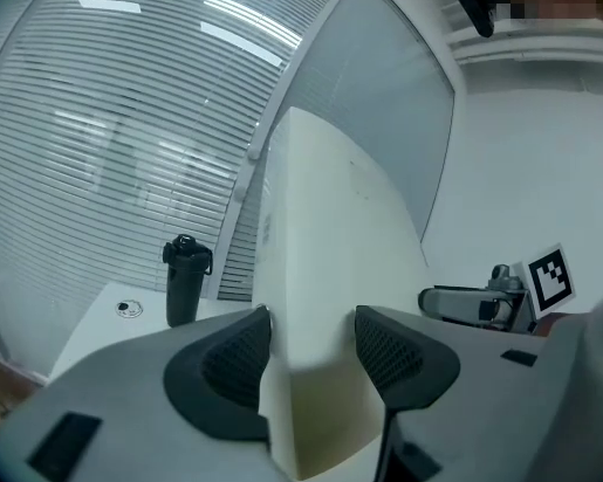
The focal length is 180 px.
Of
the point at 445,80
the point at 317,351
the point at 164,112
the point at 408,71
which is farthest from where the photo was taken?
the point at 445,80

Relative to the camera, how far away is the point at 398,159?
26.89 inches

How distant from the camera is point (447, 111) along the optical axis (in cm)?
78.5

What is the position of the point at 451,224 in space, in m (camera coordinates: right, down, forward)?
(0.972, -0.092, 0.920)

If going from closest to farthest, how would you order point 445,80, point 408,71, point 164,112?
1. point 164,112
2. point 408,71
3. point 445,80

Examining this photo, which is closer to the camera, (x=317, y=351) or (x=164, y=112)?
(x=317, y=351)

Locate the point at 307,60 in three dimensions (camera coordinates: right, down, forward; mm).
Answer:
(7, -560, 388)

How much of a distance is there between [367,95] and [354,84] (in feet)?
0.230

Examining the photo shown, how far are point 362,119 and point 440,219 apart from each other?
2.912 feet

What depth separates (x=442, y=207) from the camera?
38.31 inches

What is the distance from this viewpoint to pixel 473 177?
2.722 feet

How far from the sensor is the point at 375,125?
22.53 inches

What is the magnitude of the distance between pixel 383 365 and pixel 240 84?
1.931ft

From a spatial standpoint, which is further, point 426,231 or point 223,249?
point 426,231

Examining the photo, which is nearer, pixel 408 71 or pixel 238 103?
pixel 238 103

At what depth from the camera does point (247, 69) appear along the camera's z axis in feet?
1.135

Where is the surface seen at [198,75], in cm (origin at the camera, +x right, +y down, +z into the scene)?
(-27.3, -41.0, 30.3)

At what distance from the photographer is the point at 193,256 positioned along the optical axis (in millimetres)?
319

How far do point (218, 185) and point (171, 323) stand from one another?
352 mm

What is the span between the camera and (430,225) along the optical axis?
1.020 meters

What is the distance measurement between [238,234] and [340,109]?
0.526 meters

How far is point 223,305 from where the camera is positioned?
1.649 ft

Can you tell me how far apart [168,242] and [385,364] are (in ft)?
1.214
